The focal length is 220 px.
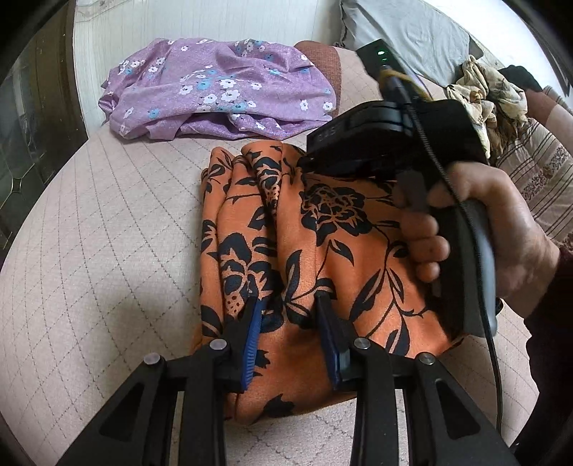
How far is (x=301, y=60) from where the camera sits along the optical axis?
14.69 inches

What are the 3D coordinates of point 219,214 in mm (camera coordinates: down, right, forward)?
(-22, -46, 146)

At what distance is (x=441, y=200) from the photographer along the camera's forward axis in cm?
10.2

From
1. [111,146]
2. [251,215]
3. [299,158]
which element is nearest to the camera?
[251,215]

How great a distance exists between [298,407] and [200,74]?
0.510 metres

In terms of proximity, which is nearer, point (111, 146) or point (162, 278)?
point (162, 278)

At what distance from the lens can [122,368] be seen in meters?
0.101

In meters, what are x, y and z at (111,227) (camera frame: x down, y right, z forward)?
(-0.019, -0.183, 0.176)

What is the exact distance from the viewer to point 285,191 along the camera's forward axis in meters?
0.145

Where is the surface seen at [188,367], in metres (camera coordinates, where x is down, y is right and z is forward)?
(0.045, -0.036, 0.067)

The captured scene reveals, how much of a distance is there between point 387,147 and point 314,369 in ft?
0.412

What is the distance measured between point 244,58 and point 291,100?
0.134m

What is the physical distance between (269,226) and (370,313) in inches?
3.24

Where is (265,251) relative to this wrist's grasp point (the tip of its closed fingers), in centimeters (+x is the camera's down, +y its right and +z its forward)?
(-3.1, -1.2, 0.2)

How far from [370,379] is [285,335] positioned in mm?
54

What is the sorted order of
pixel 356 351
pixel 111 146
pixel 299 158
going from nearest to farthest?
pixel 356 351, pixel 299 158, pixel 111 146

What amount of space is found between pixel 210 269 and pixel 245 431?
102mm

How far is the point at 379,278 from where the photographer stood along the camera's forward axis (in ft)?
0.386

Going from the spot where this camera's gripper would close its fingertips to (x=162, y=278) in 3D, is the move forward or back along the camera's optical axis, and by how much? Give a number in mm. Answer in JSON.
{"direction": "forward", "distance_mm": 22}

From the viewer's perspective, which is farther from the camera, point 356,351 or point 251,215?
point 251,215

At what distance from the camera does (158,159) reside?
0.855ft

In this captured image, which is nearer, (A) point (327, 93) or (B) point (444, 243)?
(B) point (444, 243)

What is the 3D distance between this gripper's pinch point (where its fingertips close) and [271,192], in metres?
0.073

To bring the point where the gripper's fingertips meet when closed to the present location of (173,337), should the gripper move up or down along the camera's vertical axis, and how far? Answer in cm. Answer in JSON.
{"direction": "down", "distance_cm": 2.7}

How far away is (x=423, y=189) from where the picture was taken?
0.116 metres

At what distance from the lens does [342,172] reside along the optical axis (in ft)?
0.555

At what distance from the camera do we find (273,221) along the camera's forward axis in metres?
0.144
